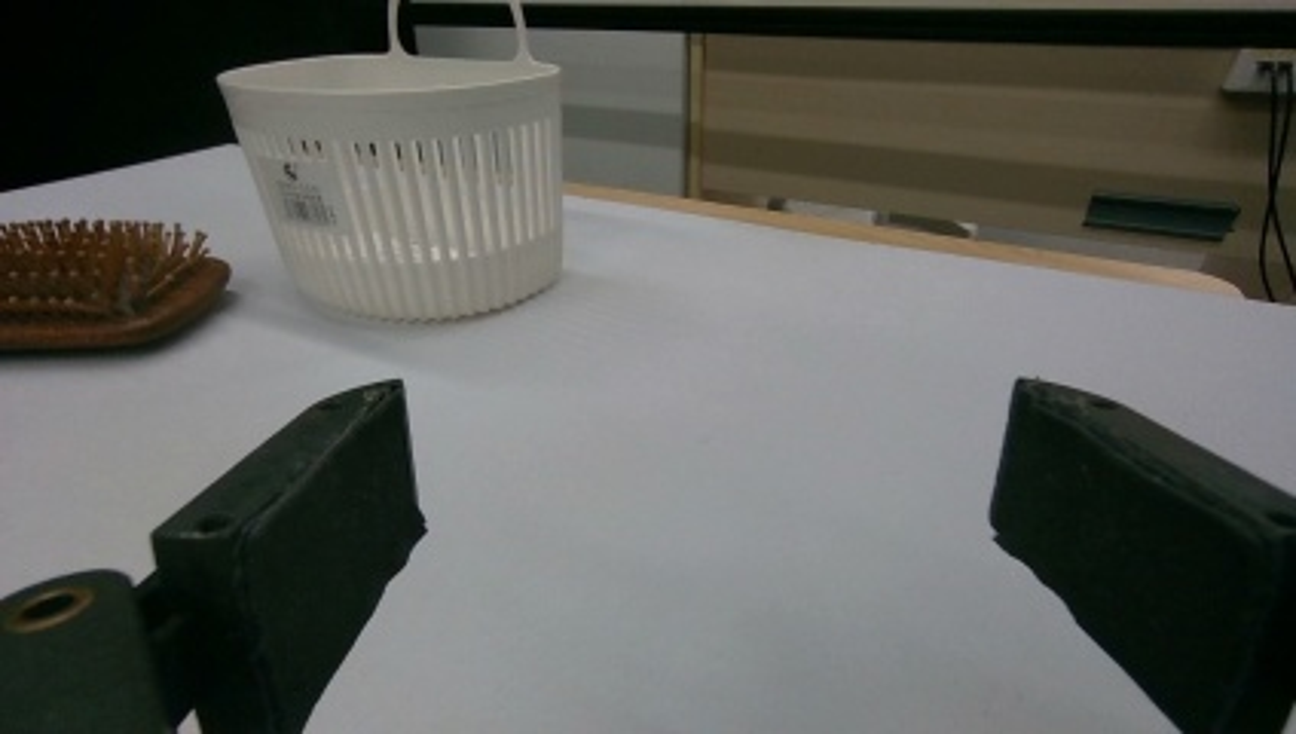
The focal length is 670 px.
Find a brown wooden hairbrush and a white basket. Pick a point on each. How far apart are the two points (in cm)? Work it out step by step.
Brown wooden hairbrush: pixel (105, 282), depth ≈ 28.5 cm
White basket: pixel (401, 145), depth ≈ 25.9 cm
Difference in the image plane ≈ 14.7 cm
Depth difference = 28.5 - 25.9 = 2.6 cm
Straight-line distance = √(difference in the image plane² + depth difference²) = √(14.7² + 2.6²) = 14.9 cm
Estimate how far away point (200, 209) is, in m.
0.467
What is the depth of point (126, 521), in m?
0.196
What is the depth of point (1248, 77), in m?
1.022
